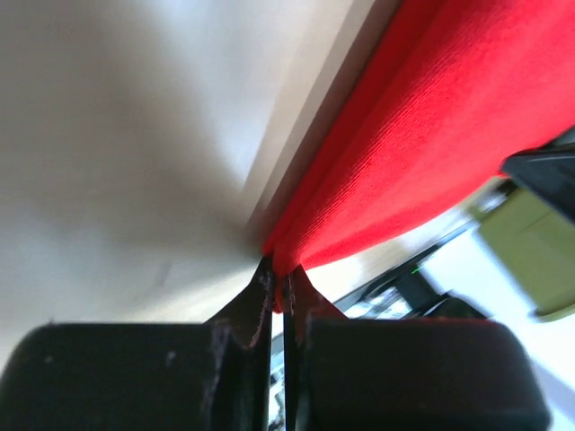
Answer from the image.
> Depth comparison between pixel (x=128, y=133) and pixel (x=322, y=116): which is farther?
pixel (x=322, y=116)
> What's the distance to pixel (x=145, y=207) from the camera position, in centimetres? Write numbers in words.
eight centimetres
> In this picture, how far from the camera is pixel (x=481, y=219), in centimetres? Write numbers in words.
forty-nine centimetres
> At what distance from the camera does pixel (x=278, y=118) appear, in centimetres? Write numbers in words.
eight centimetres
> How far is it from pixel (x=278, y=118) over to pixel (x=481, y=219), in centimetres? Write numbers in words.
fifty centimetres
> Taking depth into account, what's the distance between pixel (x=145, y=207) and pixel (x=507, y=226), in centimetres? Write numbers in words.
fifty centimetres
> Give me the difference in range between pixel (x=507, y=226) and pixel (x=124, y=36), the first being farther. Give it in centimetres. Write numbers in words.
forty-one centimetres
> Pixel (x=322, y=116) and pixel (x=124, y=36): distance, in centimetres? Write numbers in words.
six centimetres
